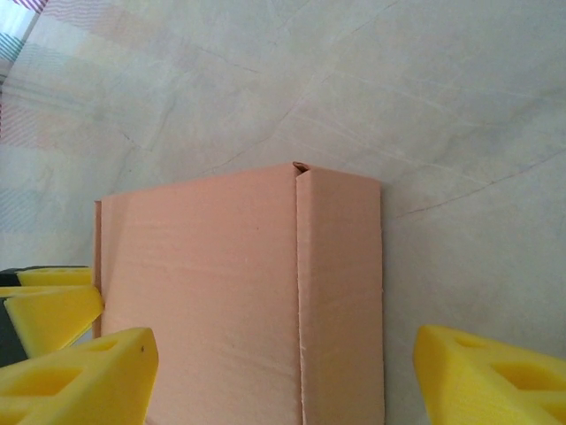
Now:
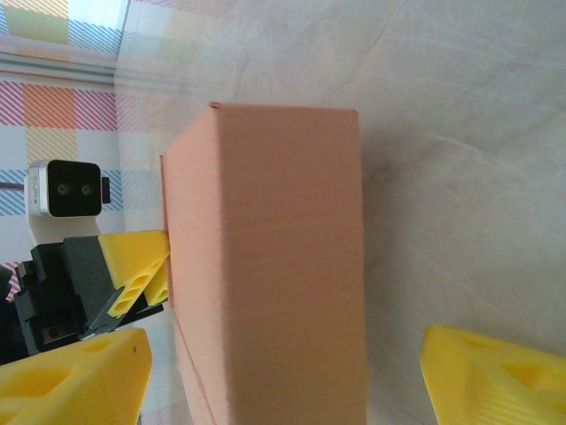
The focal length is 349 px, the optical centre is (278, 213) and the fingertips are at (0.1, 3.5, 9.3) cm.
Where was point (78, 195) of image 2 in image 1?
out of view
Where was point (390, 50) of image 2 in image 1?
[295, 125]
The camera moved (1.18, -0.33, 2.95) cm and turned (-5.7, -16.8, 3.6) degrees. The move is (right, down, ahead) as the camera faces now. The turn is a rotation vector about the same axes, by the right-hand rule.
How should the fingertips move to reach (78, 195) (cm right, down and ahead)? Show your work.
Match in image 1: out of view, so can't triangulate
Estimated depth: about 26.1 cm
Right of the camera: about -15.2 cm
Down from the camera: about -1.4 cm
From the fingertips = (right, down, depth) - fingertips = (-15.2, -1.4, 26.1) - (0.1, 3.5, 9.3) = (-15.3, -4.9, 16.8) cm
If I closed now, would that point be between the fingertips? no
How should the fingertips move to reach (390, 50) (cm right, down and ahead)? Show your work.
Match in image 1: (295, 125)
Lens distortion: small
Without the rotation = (295, 125) rotated by (5.7, 16.8, -3.6) degrees = (397, 76)
Parallax in y = 76 - 50 = 26 px
Pixels from centre = 76 - 213 = -137 px
Depth = (focal length * move down - pixels from centre * move ahead) / parallax = (349 * (-0.33) - (-137) * 2.95) / 26 = (-115.17 - (-404.15)) / 26 = 288.98 / 26 = 11.1 cm
Right of the camera = (x - centre x) * depth / focal length = (390 - 278) * 11.1 / 349 = 3.6 cm
Down from the camera = (y - centre y) * depth / focal length = (50 - 213) * 11.1 / 349 = -5.2 cm
From the fingertips = (right, down, depth) - fingertips = (3.6, -5.2, 11.1) - (0.1, 3.5, 9.3) = (3.5, -8.7, 1.8) cm
If I closed now, would that point be between the fingertips? no
